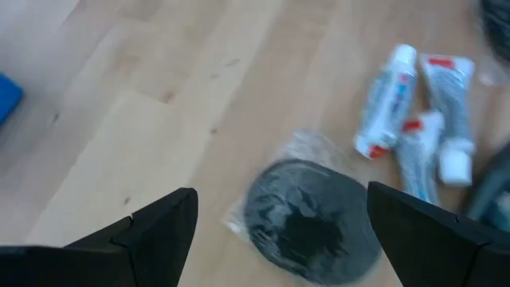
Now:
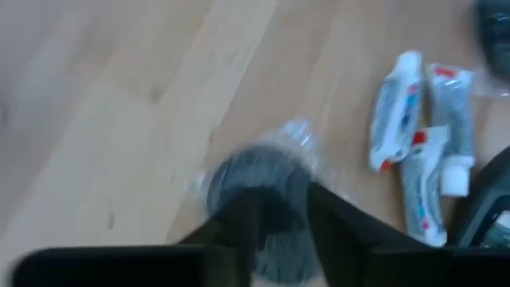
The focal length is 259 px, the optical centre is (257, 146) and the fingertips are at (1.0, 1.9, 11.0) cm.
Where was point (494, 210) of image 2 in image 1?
[497, 194]
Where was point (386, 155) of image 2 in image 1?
[375, 140]
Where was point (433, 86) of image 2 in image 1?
[428, 77]
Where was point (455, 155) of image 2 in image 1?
[452, 140]
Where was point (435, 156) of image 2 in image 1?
[431, 141]
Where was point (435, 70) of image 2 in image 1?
[429, 61]
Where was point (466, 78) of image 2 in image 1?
[465, 67]
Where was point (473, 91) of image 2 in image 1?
[481, 81]
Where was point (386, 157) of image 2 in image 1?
[375, 143]
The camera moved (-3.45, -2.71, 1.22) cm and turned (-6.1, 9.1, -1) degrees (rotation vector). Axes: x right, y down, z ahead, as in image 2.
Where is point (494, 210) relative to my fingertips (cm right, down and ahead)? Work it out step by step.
Same point in image 1: (497, 194)
Lens distortion: small
With the camera's turn undone = (497, 194) rotated by (6.1, -9.1, 1) degrees = (427, 165)
Shift in x = 427 − 494 = -67 px
Pixels from centre = 427 − 257 = 170 px
Depth = (focal length × move right − pixels from centre × move ahead) / shift = (259 × (-3.45) − 170 × 1.22) / (-67) = (-893.55 − 207.4) / (-67) = -1100.95 / (-67) = 16.4 cm
Right of the camera ≈ 15.2 cm
Down from the camera ≈ 4.1 cm
From the fingertips = (right, down, depth) − fingertips = (15.2, 4.1, 16.4) − (1.0, 1.9, 11.0) = (14.2, 2.2, 5.4) cm
If I closed now, would that point be between the fingertips? no
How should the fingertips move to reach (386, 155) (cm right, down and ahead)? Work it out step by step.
Same point in image 1: (375, 140)
Lens distortion: small
With the camera's turn undone = (375, 140) rotated by (6.1, -9.1, 1) degrees = (329, 115)
Shift in x = 329 − 386 = -57 px
Pixels from centre = 329 − 257 = 72 px
Depth = (focal length × move right − pixels from centre × move ahead) / shift = (259 × (-3.45) − 72 × 1.22) / (-57) = (-893.55 − 87.84) / (-57) = -981.39 / (-57) = 17.2 cm
Right of the camera = (x − centre x) × depth / focal length = (386 − 257) × 17.2 / 259 = 8.6 cm
Down from the camera = (y − centre y) × depth / focal length = (155 − 146) × 17.2 / 259 = 0.6 cm
From the fingertips = (right, down, depth) − fingertips = (8.6, 0.6, 17.2) − (1.0, 1.9, 11.0) = (7.6, -1.3, 6.2) cm
If I closed now, would that point be between the fingertips? no
